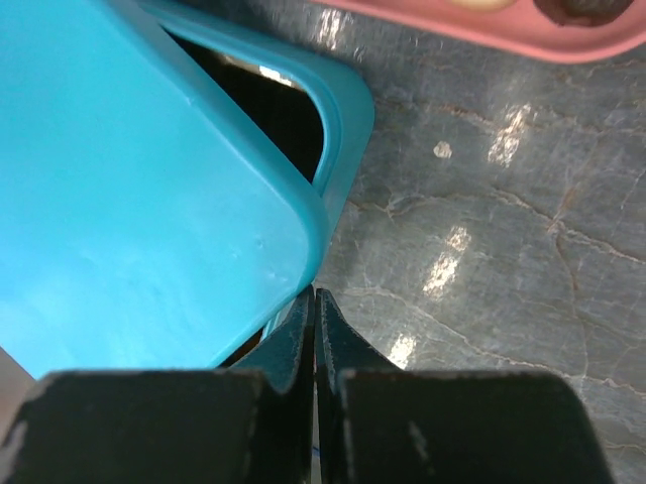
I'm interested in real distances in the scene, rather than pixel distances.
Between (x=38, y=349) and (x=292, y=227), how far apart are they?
0.556 feet

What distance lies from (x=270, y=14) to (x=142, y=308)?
0.436 feet

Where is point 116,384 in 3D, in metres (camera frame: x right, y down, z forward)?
(-0.017, 0.012, 0.033)

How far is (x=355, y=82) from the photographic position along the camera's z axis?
6.02 inches

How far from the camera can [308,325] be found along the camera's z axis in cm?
10.5

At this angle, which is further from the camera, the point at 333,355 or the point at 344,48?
the point at 344,48

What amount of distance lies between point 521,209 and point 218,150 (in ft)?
0.41

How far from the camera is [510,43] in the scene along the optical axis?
0.13m

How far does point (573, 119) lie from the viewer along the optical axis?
14.7 centimetres

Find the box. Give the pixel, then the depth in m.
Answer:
(348, 106), 0.131 m

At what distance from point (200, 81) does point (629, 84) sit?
0.479ft

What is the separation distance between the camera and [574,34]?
13.2cm

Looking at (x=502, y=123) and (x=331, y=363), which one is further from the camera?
(x=502, y=123)

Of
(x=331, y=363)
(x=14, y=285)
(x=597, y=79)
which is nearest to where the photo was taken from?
(x=331, y=363)

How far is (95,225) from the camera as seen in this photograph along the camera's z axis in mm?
148

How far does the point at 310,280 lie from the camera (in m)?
0.13

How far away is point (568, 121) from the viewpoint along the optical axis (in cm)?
14.7

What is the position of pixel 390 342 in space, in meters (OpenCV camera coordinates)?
(0.038, 0.054, 0.215)
